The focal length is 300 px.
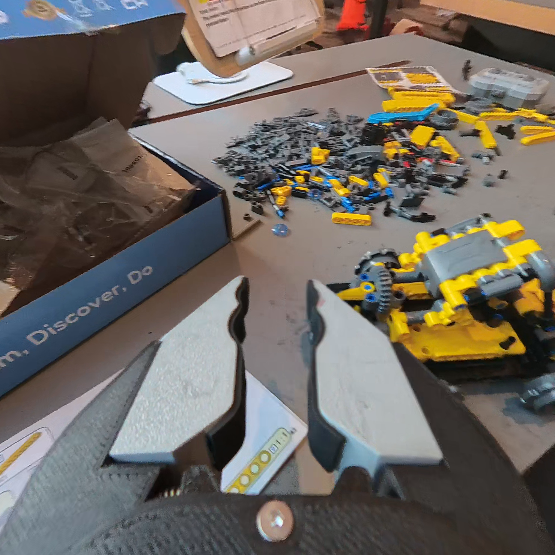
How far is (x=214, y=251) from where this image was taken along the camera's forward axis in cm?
29.6

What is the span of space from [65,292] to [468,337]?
25.8 centimetres

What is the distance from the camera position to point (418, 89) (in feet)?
1.847

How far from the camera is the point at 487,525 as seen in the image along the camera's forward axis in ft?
0.157

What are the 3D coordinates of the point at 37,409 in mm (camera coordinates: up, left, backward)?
(-90, 159, -193)

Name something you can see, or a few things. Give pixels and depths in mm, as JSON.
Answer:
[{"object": "open blue cardboard box", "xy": [82, 300], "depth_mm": 209}, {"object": "grey table", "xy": [308, 246], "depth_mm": 300}]

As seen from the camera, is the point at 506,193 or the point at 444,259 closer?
the point at 444,259

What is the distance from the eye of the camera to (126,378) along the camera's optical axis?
7.8 cm

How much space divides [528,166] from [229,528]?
504 mm

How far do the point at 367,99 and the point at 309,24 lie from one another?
154 millimetres

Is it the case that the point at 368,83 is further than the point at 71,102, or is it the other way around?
the point at 368,83

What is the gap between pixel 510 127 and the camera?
17.35 inches

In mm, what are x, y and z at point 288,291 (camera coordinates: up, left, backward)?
(-14, -10, -262)

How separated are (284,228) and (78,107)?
0.650 feet

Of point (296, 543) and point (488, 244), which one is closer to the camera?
point (296, 543)

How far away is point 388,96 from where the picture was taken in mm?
554

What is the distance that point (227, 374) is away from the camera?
80 mm

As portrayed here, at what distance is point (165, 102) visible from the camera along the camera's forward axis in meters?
0.548
